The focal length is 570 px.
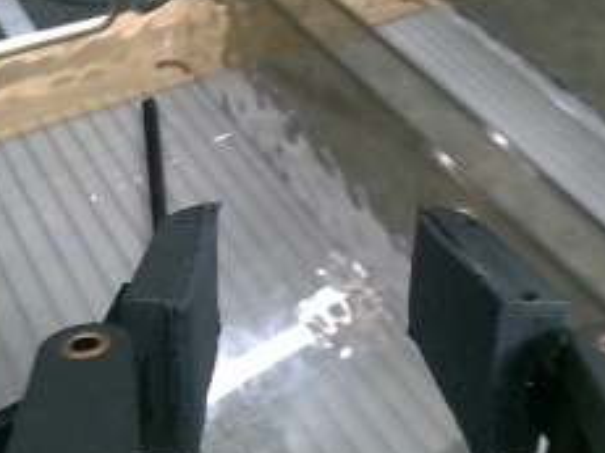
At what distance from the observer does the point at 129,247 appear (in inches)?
8.65

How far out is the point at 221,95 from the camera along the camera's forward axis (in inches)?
10.66

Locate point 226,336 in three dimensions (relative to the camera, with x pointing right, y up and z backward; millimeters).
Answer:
(-28, -40, -206)

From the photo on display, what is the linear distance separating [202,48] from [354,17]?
0.288 ft

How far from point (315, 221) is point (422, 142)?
77mm

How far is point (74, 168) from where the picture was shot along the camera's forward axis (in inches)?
9.36

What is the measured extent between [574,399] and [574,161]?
0.854 ft

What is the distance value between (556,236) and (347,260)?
0.082m

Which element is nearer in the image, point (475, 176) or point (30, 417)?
point (30, 417)

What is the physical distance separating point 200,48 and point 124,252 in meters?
0.111

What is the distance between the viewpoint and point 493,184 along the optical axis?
0.625 ft

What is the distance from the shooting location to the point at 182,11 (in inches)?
10.40

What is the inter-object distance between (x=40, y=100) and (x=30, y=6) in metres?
0.046

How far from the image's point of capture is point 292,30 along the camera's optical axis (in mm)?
208

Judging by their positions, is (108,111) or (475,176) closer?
(475,176)

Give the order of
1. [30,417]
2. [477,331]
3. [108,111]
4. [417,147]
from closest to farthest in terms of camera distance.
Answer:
[30,417] → [477,331] → [417,147] → [108,111]

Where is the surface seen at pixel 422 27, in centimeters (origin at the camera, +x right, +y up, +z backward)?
(7.3, 12.2, -35.1)

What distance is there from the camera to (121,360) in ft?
0.219

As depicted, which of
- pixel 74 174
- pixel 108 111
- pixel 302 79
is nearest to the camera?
pixel 302 79

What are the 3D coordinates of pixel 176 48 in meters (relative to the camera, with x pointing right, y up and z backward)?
(-0.063, 0.089, -0.279)

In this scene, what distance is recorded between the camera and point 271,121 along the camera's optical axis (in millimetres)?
245

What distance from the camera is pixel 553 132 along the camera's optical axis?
12.27 inches

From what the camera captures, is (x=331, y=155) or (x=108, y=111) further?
(x=108, y=111)
